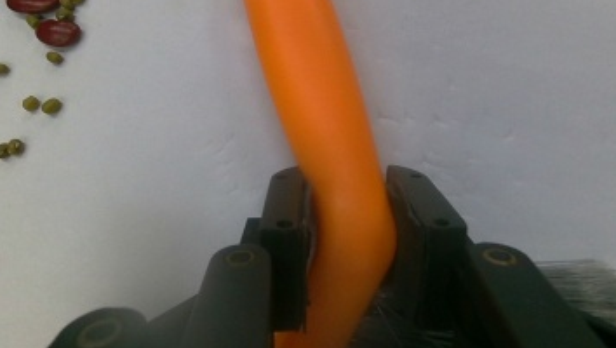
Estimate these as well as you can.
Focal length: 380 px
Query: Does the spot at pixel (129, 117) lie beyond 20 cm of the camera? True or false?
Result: False.
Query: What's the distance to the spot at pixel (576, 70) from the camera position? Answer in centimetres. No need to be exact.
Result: 11
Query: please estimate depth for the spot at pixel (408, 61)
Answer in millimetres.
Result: 115
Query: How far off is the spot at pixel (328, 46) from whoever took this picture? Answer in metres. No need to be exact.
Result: 0.08
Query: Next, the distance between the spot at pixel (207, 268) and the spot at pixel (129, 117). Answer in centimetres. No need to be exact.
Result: 7
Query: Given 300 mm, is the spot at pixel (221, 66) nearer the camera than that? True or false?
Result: True.
